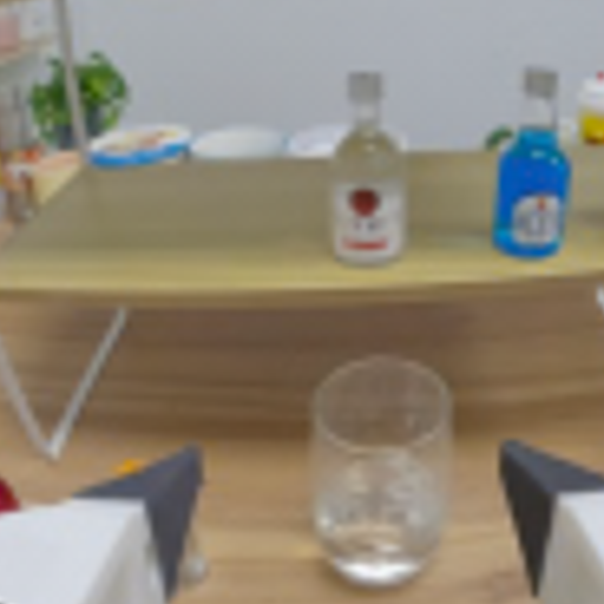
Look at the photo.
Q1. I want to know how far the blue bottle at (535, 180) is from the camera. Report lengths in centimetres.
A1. about 26.9 cm

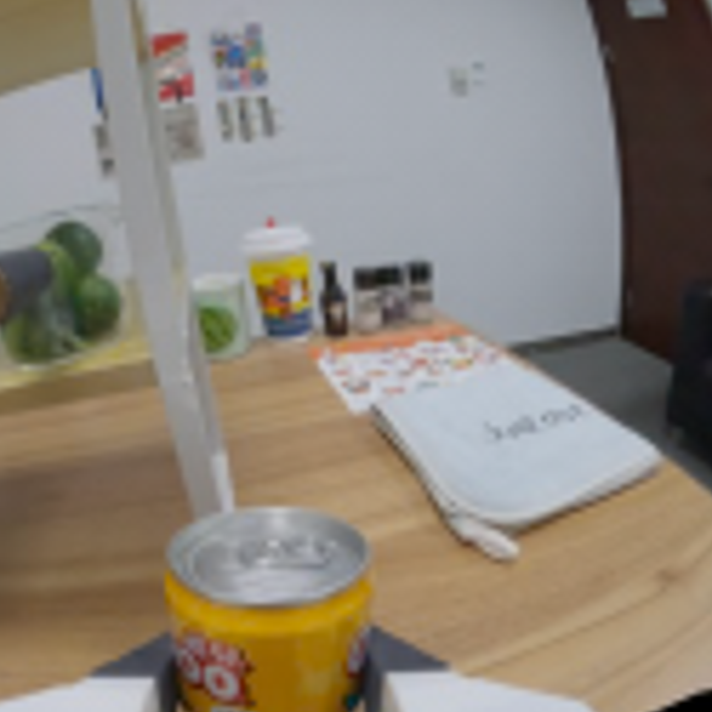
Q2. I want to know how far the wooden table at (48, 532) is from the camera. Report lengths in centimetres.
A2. about 29.5 cm

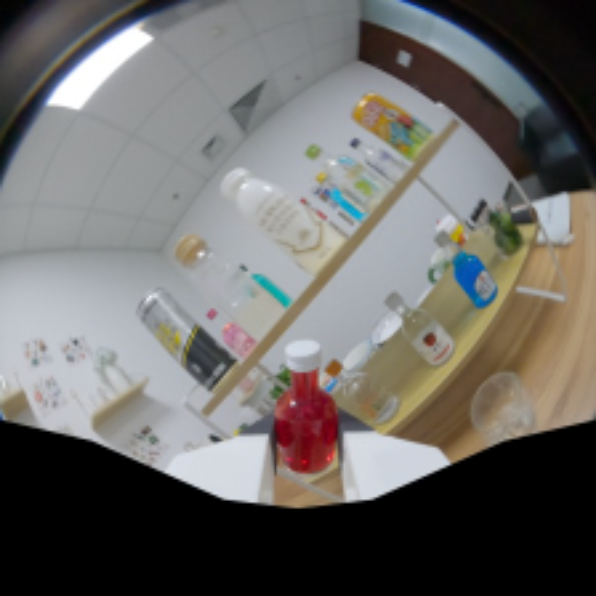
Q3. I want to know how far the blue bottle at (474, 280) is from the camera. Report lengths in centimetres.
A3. about 19.5 cm

